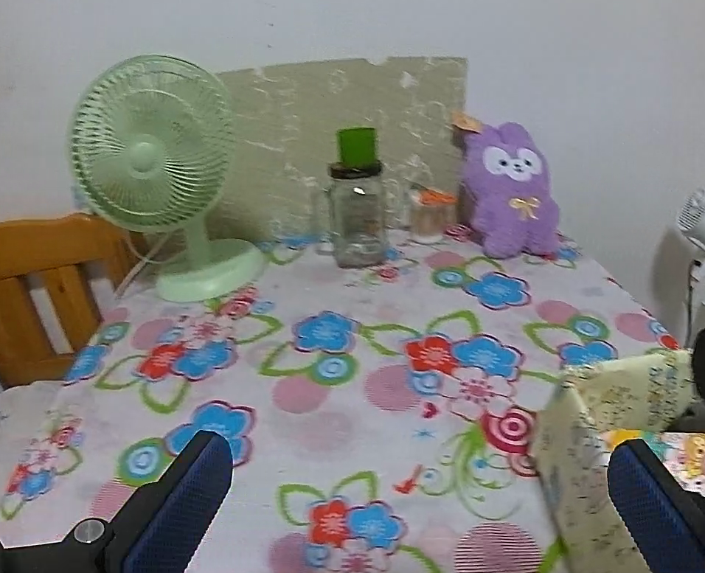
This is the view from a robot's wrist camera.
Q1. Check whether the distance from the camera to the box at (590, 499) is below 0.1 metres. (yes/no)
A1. No.

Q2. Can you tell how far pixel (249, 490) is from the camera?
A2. ~0.318 metres.

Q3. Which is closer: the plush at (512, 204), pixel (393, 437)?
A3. Pixel (393, 437).

